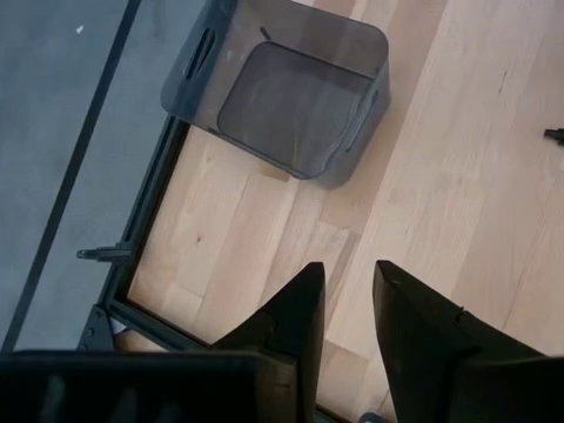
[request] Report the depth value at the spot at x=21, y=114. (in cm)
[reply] 194.5 centimetres
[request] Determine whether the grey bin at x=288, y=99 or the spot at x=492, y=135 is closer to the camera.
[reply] the spot at x=492, y=135
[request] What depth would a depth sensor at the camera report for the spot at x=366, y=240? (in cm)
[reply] 35.8 centimetres
